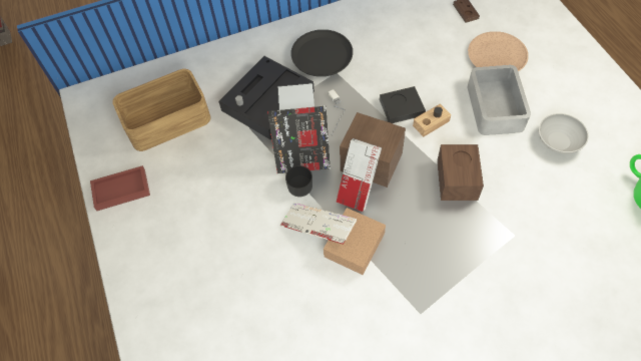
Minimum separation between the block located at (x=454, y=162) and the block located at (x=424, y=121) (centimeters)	6
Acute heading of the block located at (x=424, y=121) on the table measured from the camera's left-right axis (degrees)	34
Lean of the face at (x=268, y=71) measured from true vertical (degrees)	90
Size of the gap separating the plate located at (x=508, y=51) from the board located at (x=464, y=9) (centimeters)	5
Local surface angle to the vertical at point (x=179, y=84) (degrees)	0
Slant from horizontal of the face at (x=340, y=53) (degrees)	0
